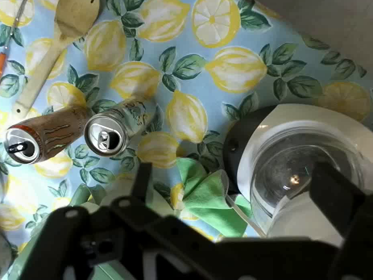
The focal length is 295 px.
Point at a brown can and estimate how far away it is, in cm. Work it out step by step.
Position in the image: (58, 131)
Edges: (42, 115), (55, 154)
Span in the image = sqrt((55 - 42)**2 + (154 - 115)**2) = 41 px
True span ~ 6.0 cm
Depth = focal length * true span / span in the image = 295 * 6.0 / 41 = 43.2 cm
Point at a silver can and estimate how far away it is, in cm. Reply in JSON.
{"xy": [122, 124], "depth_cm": 36.1}
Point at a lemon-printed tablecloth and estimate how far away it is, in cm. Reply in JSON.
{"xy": [188, 42], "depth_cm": 46.1}
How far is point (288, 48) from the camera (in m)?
0.44
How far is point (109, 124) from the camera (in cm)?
36.2
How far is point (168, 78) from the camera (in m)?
0.48
